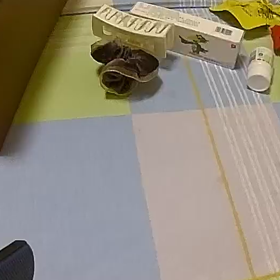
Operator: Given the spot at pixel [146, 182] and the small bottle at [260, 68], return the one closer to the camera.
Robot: the spot at pixel [146, 182]
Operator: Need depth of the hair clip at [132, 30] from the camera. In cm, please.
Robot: 40 centimeters
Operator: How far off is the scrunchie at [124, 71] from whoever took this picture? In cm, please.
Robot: 36 centimeters
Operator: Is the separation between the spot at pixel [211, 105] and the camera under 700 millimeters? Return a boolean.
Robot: true
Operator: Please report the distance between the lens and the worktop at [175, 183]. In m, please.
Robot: 0.34 meters
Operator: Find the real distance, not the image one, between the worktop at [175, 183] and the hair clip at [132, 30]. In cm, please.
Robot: 16 centimeters
